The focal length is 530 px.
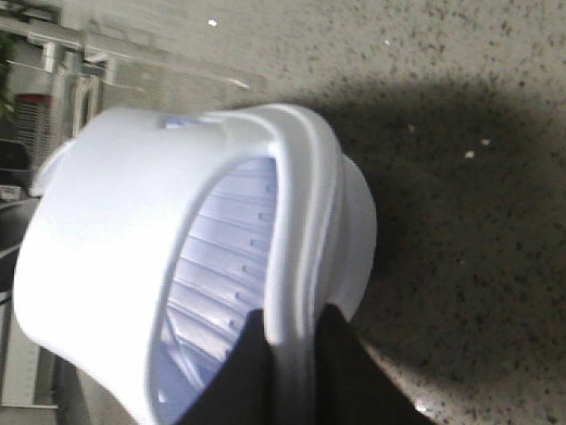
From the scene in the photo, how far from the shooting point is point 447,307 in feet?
0.57

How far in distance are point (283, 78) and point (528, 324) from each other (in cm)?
19.2

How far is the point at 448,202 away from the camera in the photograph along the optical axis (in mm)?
178

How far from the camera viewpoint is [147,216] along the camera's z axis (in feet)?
0.49

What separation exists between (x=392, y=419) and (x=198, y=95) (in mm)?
374

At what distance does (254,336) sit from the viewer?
0.10 m

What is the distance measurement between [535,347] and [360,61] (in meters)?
0.14

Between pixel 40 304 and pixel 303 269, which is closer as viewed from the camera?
pixel 303 269

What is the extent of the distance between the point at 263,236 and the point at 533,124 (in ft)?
0.29

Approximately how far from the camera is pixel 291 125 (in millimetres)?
133

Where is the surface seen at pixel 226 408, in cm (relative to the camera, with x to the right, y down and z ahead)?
(-0.8, 2.8, 7.7)

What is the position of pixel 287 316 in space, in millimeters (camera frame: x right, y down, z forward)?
(1, 20, 101)

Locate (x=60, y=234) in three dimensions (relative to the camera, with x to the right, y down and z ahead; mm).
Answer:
(-71, 7, 172)

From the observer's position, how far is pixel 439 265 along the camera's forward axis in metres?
0.18

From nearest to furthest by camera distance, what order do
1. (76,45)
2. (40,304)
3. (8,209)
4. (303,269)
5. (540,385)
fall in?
(303,269)
(540,385)
(40,304)
(8,209)
(76,45)

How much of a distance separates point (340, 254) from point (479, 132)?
62mm

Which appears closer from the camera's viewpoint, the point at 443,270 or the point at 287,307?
the point at 287,307

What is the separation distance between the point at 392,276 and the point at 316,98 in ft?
0.34

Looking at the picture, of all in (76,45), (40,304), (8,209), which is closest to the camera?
(40,304)

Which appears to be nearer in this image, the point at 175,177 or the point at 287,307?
the point at 287,307

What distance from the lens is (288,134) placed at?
0.13 meters

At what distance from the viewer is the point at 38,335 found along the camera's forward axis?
0.575 feet

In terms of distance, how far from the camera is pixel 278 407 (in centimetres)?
7.7
